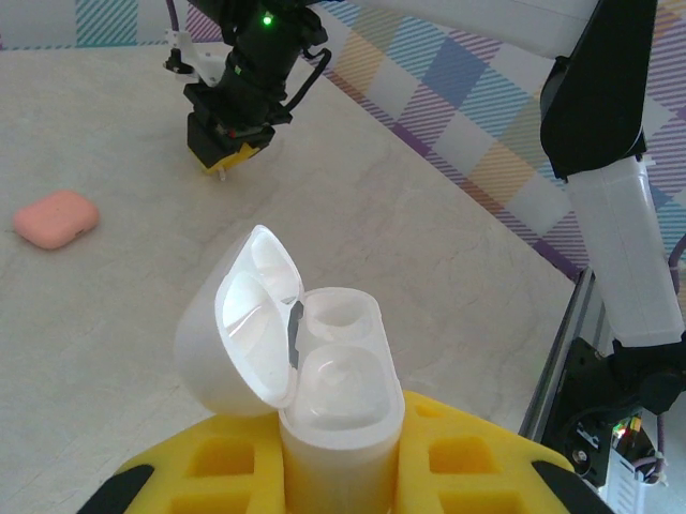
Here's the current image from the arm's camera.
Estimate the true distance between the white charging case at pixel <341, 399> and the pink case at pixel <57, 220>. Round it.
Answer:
0.37 meters
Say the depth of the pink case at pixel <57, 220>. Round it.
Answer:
0.35 meters
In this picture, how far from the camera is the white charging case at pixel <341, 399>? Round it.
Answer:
0.07 meters
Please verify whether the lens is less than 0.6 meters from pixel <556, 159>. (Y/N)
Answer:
Y
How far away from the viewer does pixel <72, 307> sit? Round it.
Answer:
0.33 meters
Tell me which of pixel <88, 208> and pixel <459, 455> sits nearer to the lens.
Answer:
pixel <459, 455>
